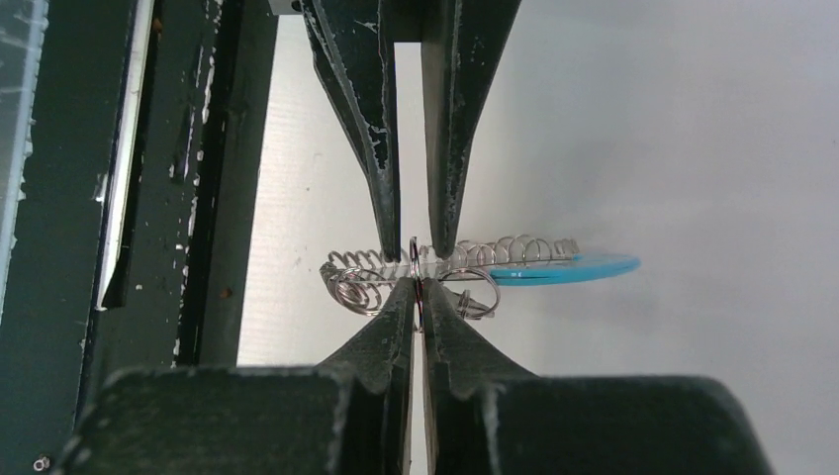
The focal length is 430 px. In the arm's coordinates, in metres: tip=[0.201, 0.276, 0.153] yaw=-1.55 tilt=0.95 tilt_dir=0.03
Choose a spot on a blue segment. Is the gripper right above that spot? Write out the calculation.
Blue segment: at (599, 264)
Going straight down, the gripper lands at: (422, 274)
Error right in the image ≈ 0.124 m
Error up in the image ≈ 0.005 m
Image right, in the arm's axes = (cos(yaw), sin(yaw)) = (cos(-1.55), sin(-1.55)) = (0.021, -1.000)
Image up, in the arm's axes = (-sin(yaw), cos(yaw)) = (1.000, 0.021)
Move = error right · image right + error up · image up = 0.124 · (0.021, -1.000) + 0.005 · (1.000, 0.021) = (0.008, -0.124) m
New position = tip + move = (0.201, 0.276) + (0.008, -0.124) = (0.209, 0.152) m
Length of the move = √(0.008² + (-0.124)²) = 0.124 m
Lined up (within 0.02 m)? 0.124 ≥ 0.02, so no
